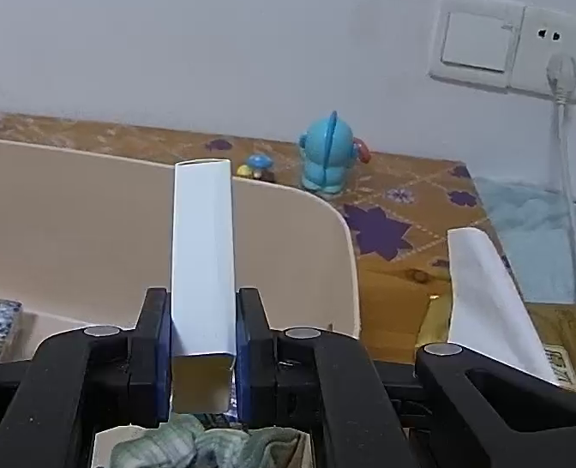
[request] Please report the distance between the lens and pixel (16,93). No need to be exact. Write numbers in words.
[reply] Six hundred twenty-seven millimetres.
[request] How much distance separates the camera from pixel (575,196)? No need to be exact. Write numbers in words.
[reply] Six hundred eighty-five millimetres.
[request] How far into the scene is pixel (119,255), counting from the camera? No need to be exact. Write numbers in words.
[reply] Three hundred fifty-five millimetres.
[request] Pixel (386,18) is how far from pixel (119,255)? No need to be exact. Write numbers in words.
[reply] Three hundred seventy-one millimetres.
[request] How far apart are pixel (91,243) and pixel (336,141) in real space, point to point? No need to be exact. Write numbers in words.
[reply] Two hundred fifty-eight millimetres.
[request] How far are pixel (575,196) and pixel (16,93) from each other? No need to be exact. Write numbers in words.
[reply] Six hundred thirty-three millimetres.
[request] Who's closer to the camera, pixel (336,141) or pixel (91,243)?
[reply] Pixel (91,243).
